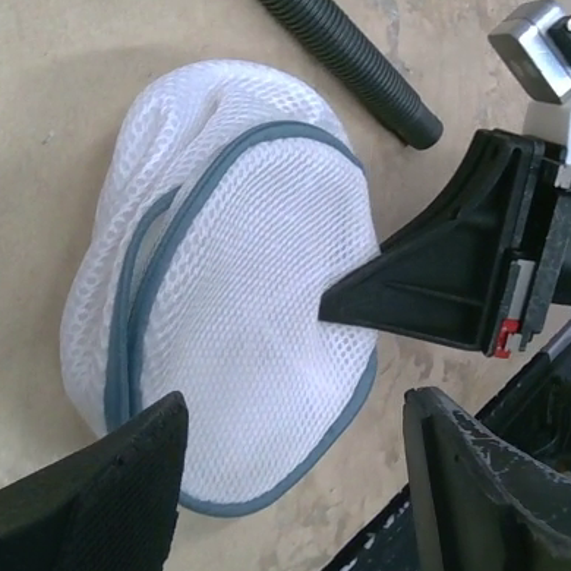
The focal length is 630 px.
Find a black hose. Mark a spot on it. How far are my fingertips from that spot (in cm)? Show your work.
Where the fingertips would meet: at (305, 401), depth ≈ 14.8 cm
Black hose: at (369, 82), depth ≈ 34.3 cm
Forward = object depth - fingertip depth = 34.3 - 14.8 = 19.5 cm
Right of the fingertips ≈ 2.5 cm
Down from the fingertips ≈ -14.0 cm
Distance = sqrt(forward^2 + right^2 + down^2) = sqrt(19.5^2 + 2.5^2 + (-14.0)^2) = 24.1 cm
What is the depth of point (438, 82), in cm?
43.2
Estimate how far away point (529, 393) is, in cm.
50.2
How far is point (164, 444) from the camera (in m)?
0.123
